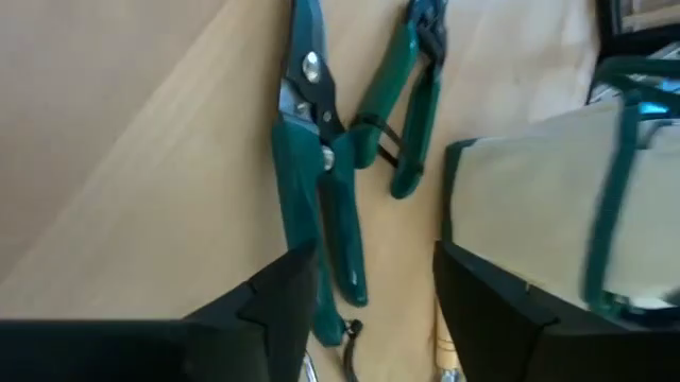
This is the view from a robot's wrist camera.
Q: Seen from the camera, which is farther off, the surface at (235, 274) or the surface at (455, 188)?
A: Farther: the surface at (455, 188)
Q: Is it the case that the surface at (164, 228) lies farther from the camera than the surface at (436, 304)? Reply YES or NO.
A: NO
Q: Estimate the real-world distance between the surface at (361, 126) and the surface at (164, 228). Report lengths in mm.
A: It's about 102 mm.
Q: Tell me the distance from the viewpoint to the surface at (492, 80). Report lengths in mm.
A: It's about 292 mm away.
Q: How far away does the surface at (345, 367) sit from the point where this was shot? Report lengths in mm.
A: About 188 mm.
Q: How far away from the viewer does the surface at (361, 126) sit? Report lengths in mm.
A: Roughly 175 mm from the viewpoint.
